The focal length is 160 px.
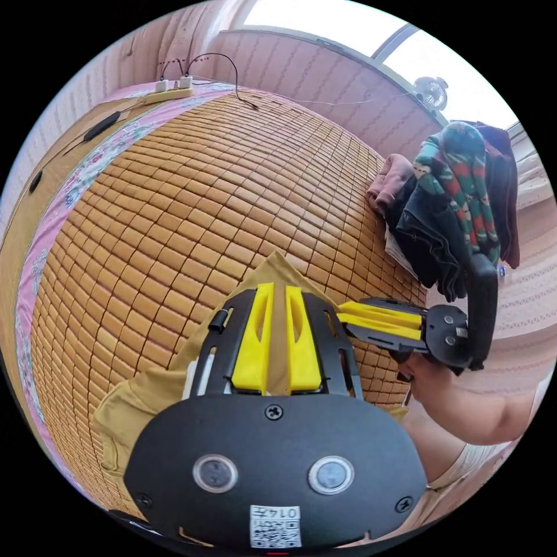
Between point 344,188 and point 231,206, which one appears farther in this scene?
point 344,188

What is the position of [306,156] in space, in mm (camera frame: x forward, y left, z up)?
(371, -70, 355)

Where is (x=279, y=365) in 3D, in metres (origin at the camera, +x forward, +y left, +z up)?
(0.249, 0.003, -0.135)

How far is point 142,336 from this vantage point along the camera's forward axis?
18.8 cm

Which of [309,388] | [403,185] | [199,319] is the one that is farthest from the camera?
[403,185]

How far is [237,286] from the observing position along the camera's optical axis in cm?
25.1

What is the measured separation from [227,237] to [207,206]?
7.5 centimetres

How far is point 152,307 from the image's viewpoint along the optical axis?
203 millimetres

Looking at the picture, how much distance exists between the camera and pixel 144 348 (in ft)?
0.608

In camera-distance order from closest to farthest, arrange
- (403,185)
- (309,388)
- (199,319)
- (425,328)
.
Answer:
(309,388) < (425,328) < (199,319) < (403,185)

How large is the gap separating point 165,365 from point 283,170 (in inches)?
17.75

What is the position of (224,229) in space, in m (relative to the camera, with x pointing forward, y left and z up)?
(0.262, 0.099, 0.093)

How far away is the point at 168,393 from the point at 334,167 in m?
0.643

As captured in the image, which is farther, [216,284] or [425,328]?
[216,284]

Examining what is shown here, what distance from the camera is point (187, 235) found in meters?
0.240

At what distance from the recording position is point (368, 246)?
0.359 meters

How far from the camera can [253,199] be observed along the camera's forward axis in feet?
0.950

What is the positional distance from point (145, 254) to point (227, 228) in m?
0.149

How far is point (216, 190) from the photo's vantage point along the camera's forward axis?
10.63 inches

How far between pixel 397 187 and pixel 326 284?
331 mm

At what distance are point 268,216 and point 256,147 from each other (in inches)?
8.91

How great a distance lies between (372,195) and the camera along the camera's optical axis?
382 millimetres

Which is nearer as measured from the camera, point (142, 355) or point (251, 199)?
point (142, 355)
